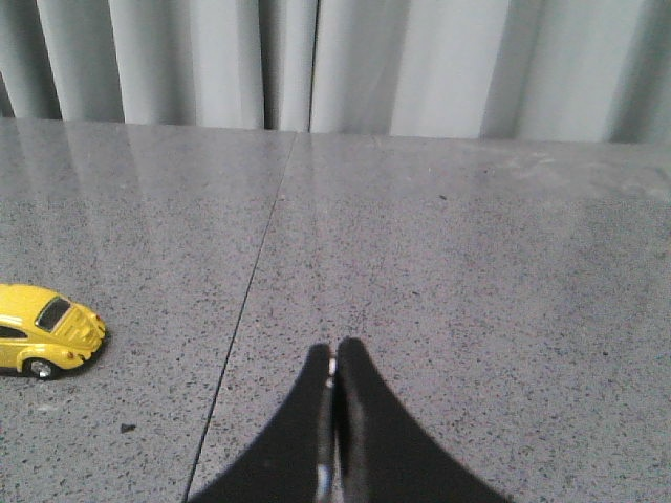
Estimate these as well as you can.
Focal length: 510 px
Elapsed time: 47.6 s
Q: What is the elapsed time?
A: 47.6 s
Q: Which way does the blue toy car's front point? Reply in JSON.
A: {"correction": "the toy car is yellow, not blue", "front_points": "right"}
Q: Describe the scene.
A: A yellow toy car sits at the left on a speckled grey surface with a dark seam running across it. Pale grey vertical folds or panels stand along the back. A dark gripper reaches in from the bottom of the view.
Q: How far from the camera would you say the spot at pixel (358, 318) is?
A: 35.2 cm
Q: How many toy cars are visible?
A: One toy car
